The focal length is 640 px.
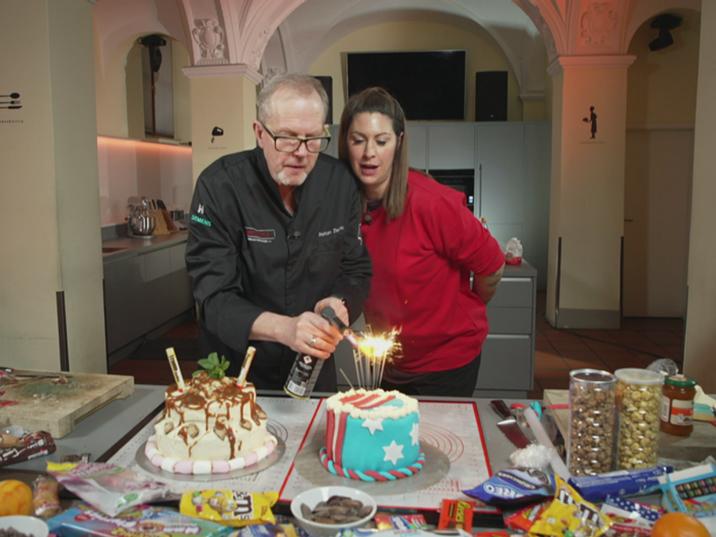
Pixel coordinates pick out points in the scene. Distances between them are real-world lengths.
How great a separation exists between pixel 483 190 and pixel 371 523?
856 cm

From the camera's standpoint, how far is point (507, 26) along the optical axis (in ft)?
32.1

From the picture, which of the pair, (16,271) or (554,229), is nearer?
(16,271)

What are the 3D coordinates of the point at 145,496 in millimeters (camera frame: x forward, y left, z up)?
(1321, 452, -483)

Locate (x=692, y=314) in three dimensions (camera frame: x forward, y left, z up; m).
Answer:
(3.65, -1.84, -0.26)

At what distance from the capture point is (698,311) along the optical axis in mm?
3614

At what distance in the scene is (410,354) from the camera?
2.40m

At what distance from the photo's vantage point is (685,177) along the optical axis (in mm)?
7774

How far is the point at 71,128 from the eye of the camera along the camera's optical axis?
3.59 meters

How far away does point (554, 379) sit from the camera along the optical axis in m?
5.40

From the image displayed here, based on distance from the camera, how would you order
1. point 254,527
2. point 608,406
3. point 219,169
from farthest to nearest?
1. point 219,169
2. point 608,406
3. point 254,527

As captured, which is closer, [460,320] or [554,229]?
[460,320]

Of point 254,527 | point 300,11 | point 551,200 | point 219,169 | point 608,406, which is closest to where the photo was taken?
point 254,527

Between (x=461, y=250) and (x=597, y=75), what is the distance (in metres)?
5.34

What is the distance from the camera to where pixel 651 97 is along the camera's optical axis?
7739 millimetres

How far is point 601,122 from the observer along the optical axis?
22.6 ft

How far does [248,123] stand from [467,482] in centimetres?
645

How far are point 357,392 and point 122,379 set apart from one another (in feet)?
2.81

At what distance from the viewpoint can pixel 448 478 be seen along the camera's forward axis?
1.49m

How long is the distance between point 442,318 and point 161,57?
7.17 metres

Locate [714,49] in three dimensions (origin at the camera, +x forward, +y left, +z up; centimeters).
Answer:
(347, -186, 115)

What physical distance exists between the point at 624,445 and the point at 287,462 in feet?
2.59

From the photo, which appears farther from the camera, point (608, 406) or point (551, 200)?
point (551, 200)
